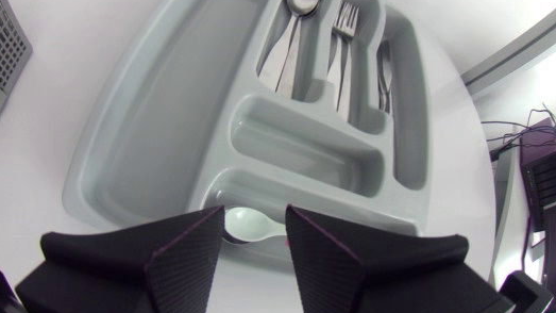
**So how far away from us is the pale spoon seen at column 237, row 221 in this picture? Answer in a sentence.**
The pale spoon seen at column 237, row 221 has a depth from the camera of 16 centimeters.

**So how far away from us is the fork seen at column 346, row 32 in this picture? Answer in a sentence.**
The fork seen at column 346, row 32 has a depth from the camera of 27 centimeters.

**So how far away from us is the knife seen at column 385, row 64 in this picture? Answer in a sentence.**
The knife seen at column 385, row 64 has a depth from the camera of 29 centimeters.

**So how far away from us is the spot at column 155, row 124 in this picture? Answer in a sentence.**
The spot at column 155, row 124 has a depth from the camera of 17 centimeters.

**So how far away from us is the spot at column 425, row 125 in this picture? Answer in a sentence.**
The spot at column 425, row 125 has a depth from the camera of 22 centimeters.

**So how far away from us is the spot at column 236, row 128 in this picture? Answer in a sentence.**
The spot at column 236, row 128 has a depth from the camera of 18 centimeters.

